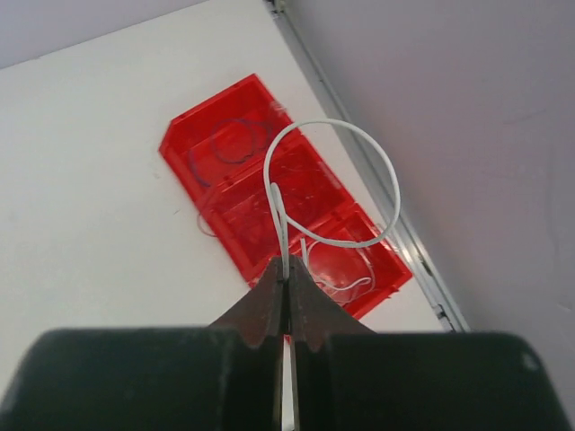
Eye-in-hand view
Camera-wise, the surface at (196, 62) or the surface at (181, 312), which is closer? The surface at (181, 312).
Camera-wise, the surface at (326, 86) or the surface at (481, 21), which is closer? The surface at (481, 21).
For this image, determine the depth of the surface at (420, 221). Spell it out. Fifty-five centimetres.
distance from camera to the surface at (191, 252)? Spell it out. Fifty-one centimetres.
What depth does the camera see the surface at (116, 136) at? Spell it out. Fifty-six centimetres.
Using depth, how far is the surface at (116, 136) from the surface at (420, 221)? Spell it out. Fifty centimetres.
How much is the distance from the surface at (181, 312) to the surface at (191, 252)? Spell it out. Eight centimetres.
